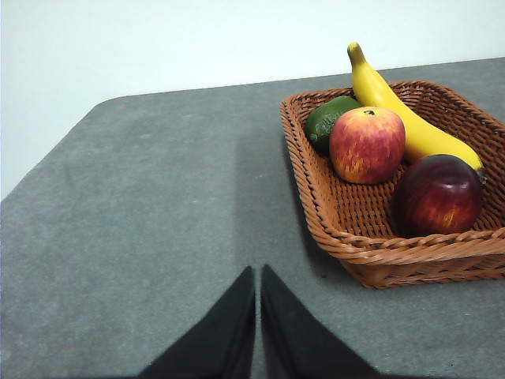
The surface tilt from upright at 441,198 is 29 deg.
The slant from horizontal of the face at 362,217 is 1 deg.
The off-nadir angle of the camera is 57 deg.
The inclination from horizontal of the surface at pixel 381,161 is 89 deg.
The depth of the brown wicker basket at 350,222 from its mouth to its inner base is 51mm.
